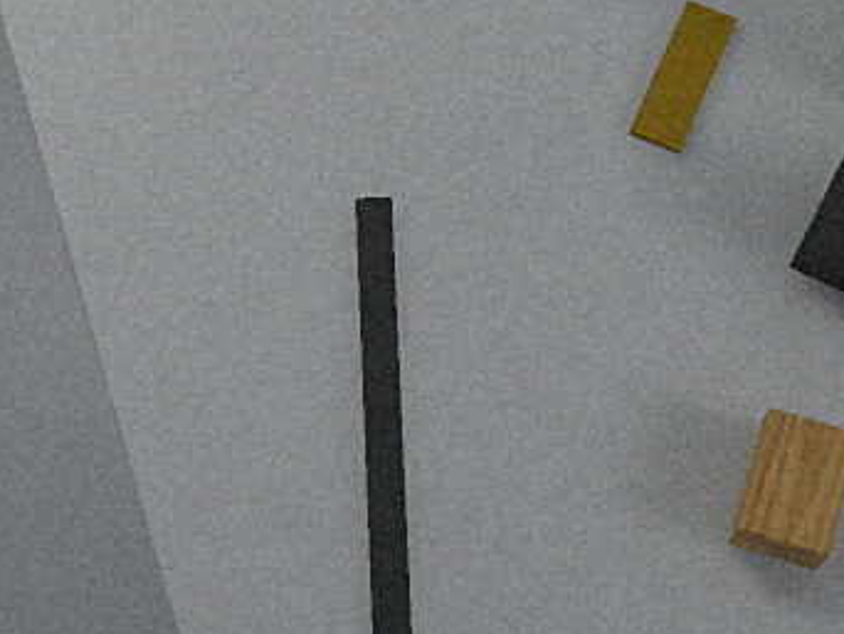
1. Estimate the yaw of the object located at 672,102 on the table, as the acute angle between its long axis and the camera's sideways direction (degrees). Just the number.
66
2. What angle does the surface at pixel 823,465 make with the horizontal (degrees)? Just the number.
0
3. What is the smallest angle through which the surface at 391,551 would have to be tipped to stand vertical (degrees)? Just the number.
90
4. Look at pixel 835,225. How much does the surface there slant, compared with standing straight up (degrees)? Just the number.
89
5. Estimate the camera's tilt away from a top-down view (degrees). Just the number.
18
